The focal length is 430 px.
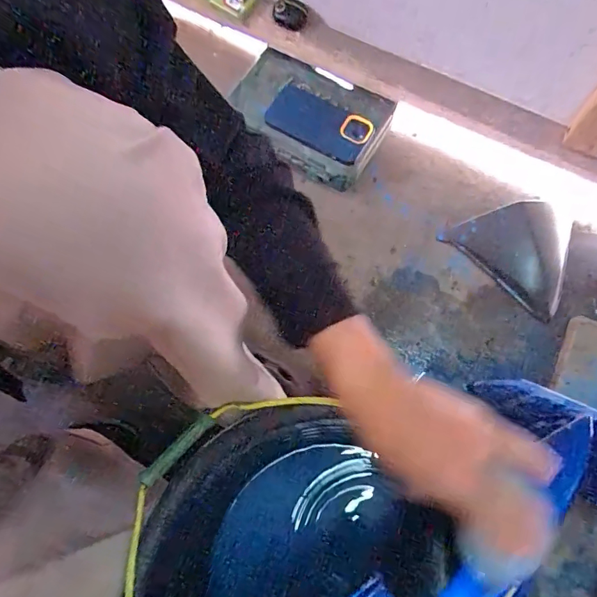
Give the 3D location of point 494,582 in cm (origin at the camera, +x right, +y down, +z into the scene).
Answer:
(14.2, 20.5, 28.7)

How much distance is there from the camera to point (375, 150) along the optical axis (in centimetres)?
74.2

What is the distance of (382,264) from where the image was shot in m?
0.71

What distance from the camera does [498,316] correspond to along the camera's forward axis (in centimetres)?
66.7

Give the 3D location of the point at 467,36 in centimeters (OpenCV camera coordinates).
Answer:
(24.5, -37.3, 62.8)

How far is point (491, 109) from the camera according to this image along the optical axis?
2.178ft

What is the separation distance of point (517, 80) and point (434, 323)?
0.39 meters

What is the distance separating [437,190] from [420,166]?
5.2cm

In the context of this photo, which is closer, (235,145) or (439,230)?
(235,145)

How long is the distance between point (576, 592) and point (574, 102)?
68.5 cm

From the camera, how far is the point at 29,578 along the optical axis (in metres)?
0.27

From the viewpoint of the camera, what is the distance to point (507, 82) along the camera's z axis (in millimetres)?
668

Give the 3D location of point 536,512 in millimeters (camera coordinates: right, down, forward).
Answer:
(180, 162, 301)

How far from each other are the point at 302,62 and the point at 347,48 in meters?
0.09

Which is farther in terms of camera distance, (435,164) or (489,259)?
(435,164)

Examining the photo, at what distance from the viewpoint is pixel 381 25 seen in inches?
28.16

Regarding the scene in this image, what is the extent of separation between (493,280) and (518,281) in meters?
0.04

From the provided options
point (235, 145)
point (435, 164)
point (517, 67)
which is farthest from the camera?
point (435, 164)

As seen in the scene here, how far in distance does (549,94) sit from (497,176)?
0.469ft

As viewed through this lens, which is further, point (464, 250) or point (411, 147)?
point (411, 147)

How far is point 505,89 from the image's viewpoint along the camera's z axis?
0.68 meters

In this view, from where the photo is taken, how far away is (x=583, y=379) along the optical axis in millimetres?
630

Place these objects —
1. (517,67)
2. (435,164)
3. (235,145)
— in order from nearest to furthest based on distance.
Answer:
(235,145) → (517,67) → (435,164)
